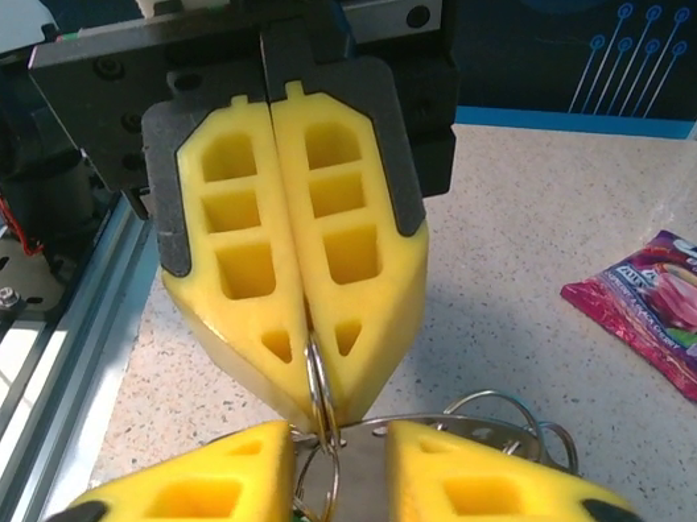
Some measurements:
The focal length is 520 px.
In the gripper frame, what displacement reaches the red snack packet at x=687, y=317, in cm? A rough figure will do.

26 cm right, 13 cm down, 25 cm forward

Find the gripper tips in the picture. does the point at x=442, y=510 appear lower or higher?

lower

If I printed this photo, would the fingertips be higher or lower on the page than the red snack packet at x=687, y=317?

lower

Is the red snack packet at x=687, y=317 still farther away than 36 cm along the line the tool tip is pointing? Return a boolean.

false

